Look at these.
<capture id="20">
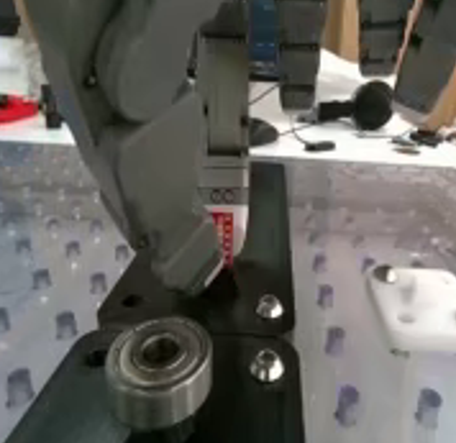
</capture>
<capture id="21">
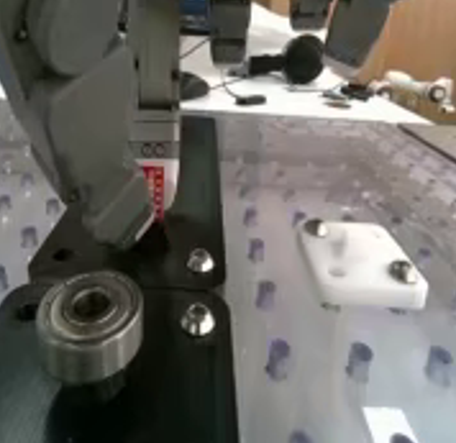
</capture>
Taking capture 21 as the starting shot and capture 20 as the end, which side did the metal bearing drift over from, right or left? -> Left.
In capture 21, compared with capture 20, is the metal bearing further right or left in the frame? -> Left.
